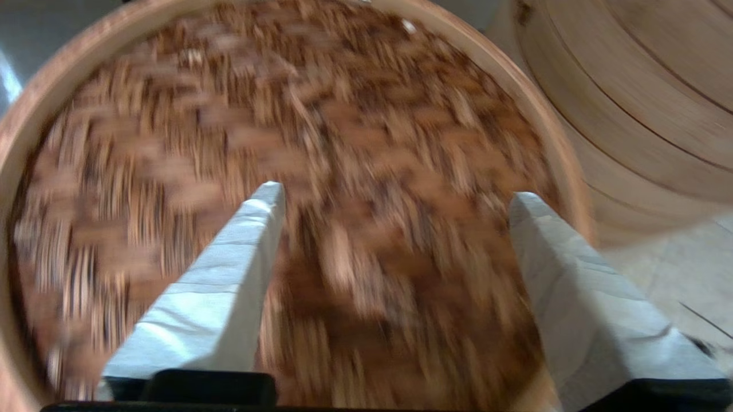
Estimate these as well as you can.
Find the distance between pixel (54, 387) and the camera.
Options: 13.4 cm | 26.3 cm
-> 13.4 cm
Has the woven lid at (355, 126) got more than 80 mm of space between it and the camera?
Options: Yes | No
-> Yes
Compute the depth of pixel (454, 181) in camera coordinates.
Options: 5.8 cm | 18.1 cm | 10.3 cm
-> 18.1 cm
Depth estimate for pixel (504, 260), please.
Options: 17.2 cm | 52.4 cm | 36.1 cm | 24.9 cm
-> 17.2 cm
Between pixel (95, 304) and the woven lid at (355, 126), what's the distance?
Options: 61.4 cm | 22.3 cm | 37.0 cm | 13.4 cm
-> 13.4 cm
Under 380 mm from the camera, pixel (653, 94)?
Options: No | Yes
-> Yes
